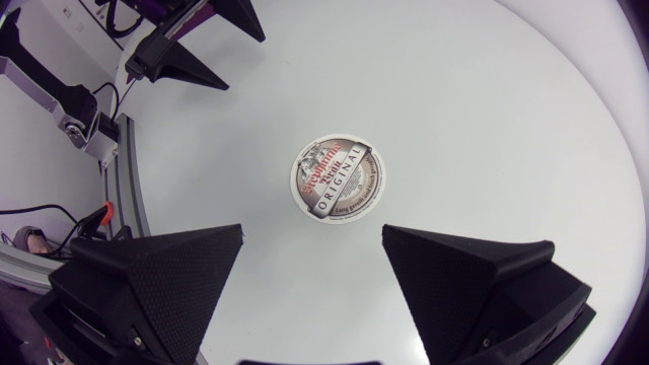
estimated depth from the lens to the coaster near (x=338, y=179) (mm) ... 240
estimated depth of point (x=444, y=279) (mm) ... 61
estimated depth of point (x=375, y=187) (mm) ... 229
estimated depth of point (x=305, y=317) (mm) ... 195
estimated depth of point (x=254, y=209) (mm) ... 249
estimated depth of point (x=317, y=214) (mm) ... 232
